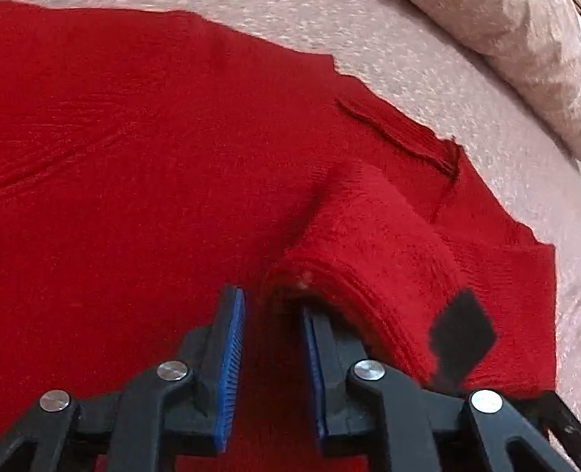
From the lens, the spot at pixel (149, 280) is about 15 cm away.
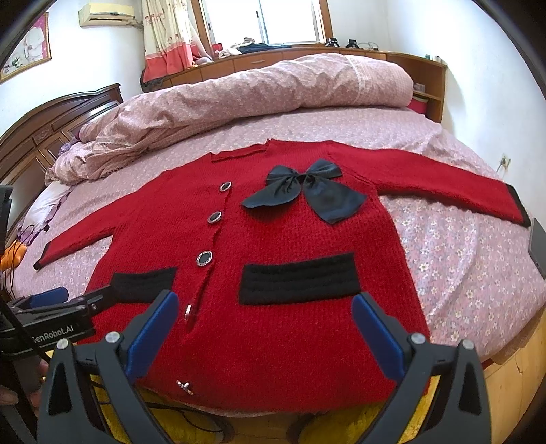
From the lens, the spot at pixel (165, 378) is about 15 cm away.
